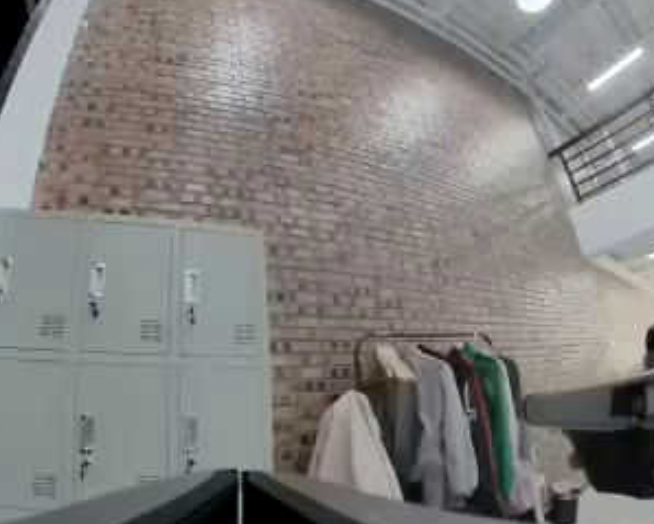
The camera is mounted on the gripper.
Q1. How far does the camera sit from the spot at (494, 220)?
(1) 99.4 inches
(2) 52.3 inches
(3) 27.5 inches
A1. 1

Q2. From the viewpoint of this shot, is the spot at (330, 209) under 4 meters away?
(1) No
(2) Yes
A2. 2

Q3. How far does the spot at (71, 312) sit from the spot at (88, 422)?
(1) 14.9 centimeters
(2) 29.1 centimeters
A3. 2

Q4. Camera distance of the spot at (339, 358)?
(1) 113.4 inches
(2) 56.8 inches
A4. 2

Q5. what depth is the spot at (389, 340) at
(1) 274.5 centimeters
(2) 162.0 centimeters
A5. 2

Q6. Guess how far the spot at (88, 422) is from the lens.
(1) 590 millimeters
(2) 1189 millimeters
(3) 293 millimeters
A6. 1

